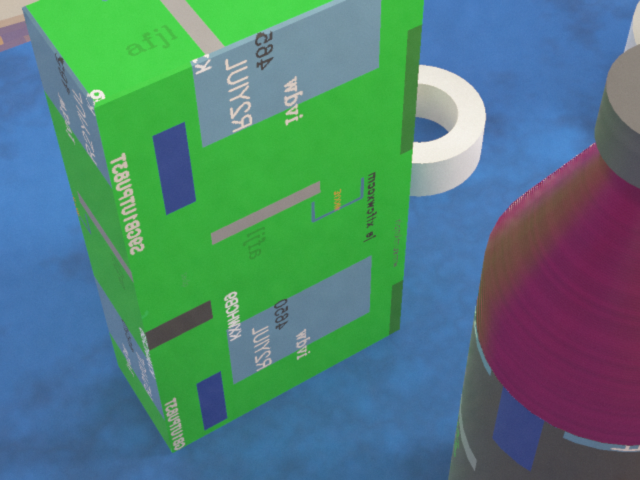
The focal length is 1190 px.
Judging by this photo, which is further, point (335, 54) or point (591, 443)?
point (335, 54)

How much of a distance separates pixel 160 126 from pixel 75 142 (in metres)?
0.032

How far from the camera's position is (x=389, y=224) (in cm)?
36.7

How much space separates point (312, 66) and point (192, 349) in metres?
0.102

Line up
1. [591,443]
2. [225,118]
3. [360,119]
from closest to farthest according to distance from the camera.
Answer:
1. [591,443]
2. [225,118]
3. [360,119]

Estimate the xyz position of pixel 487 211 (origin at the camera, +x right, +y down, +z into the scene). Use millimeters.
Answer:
(64, -11, 453)

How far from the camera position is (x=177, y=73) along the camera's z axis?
0.271 meters

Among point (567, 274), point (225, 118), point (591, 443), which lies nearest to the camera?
point (567, 274)

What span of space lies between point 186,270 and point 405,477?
0.111 meters

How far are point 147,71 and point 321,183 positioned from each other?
3.03 inches

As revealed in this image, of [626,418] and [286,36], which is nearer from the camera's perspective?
[626,418]

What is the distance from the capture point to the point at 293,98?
30.0 centimetres

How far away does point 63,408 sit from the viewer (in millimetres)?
402

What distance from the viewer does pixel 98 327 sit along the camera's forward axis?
422 mm

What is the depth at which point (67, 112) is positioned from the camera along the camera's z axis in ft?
0.960

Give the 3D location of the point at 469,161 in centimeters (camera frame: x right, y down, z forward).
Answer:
(5.7, -3.0, 45.6)

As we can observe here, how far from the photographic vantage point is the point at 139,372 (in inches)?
14.78

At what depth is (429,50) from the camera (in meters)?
0.508

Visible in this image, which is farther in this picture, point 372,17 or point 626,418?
point 372,17

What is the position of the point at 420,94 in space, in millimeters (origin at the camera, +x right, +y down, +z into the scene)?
(40, -58, 474)

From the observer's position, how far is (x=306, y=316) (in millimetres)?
377

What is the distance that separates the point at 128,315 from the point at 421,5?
0.404 feet

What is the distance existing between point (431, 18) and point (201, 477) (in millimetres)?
237
